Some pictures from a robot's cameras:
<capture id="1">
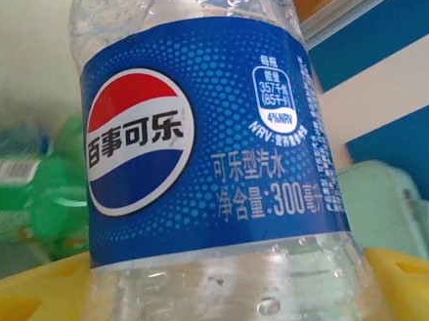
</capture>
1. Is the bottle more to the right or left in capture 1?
left
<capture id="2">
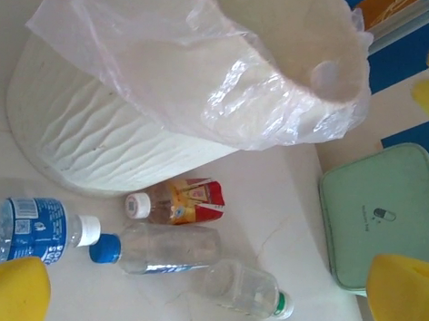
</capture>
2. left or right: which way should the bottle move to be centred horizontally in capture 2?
right
